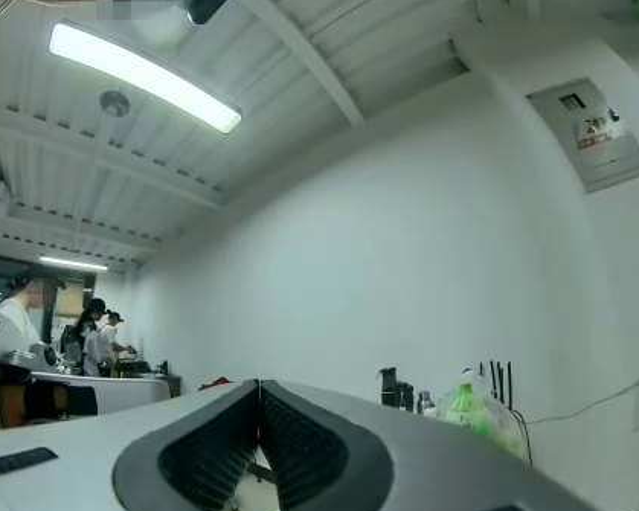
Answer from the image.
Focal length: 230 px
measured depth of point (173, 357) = 238 cm.
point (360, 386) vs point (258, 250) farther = Point (258, 250).
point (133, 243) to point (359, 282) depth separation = 138 cm.
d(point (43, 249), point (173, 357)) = 352 cm.
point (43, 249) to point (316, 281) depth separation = 66 cm.
